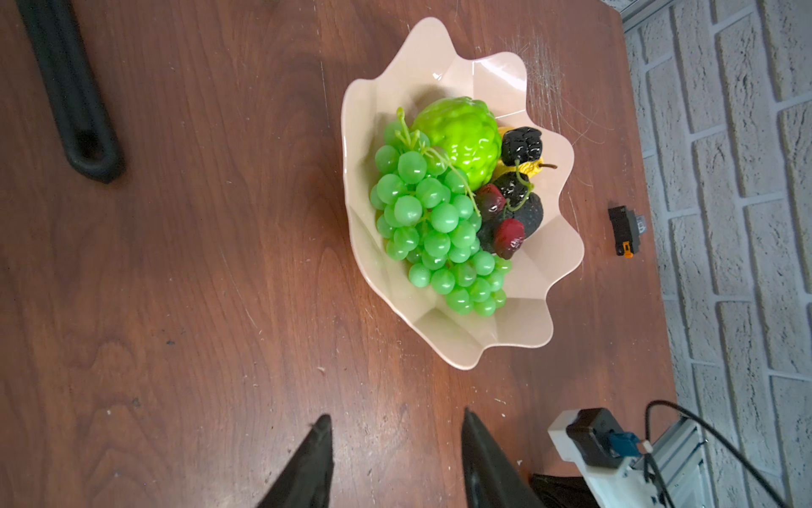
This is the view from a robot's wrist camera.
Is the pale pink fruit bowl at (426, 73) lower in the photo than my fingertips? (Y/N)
N.
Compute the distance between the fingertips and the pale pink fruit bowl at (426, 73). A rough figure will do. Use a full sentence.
The gap from the gripper tips to the pale pink fruit bowl is around 241 mm.
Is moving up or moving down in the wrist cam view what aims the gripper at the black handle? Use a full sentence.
In image space, the end effector points at the black handle after moving up.
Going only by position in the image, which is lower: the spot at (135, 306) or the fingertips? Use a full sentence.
In the image, the fingertips appear lower than the spot at (135, 306).
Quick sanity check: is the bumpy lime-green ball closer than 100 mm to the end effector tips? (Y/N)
N
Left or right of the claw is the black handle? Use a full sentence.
To center on the black handle, the arm must translate left.
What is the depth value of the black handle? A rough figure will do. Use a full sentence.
From where the picture was taken, the black handle is about 158 mm away.
